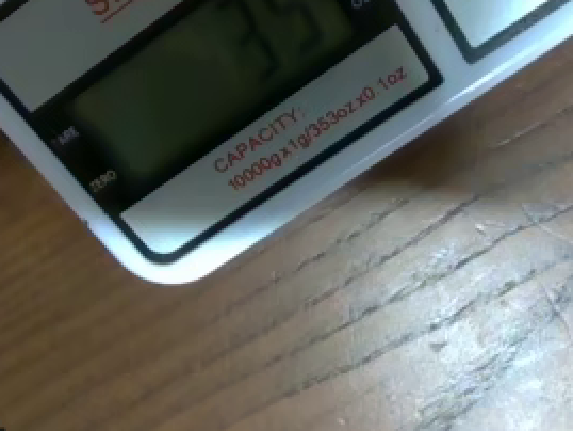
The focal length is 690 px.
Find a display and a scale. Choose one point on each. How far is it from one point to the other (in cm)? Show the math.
Display: at (241, 50), depth ≈ 12.5 cm
Scale: at (218, 1), depth ≈ 12.2 cm
Gap in the image plane ≈ 0.9 cm
Depth gap = 12.5 - 12.2 = 0.3 cm
Straight-line distance = √(gap in the image plane² + depth gap²) = √(0.9² + 0.3²) = 0.9 cm
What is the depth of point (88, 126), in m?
0.128
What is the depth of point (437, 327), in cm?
16.0
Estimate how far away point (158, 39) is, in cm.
12.3
